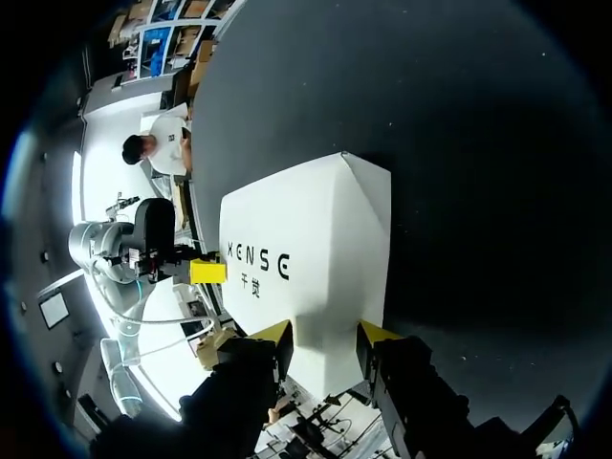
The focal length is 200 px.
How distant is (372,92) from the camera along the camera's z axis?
96 mm

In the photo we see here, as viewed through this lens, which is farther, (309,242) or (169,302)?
(169,302)

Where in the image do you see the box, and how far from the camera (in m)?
(306,259), 0.101 m

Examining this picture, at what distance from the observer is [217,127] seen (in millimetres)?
309

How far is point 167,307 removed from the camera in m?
2.422

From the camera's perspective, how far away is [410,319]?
122 mm

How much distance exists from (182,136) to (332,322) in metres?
1.574

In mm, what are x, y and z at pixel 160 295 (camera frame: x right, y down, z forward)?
(-2501, 790, 2333)

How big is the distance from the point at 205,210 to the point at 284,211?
0.511 metres

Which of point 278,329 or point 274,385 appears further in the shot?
point 278,329

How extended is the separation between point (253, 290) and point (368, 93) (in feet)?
0.554

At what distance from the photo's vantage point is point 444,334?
0.340 ft

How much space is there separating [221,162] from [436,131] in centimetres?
35.4

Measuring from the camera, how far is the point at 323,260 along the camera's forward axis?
0.092 metres

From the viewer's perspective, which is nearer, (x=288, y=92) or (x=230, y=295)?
(x=288, y=92)

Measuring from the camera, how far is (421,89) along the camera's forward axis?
0.075 metres

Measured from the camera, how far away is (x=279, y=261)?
4.79 inches

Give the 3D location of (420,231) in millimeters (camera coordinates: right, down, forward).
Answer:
(57, -7, 105)
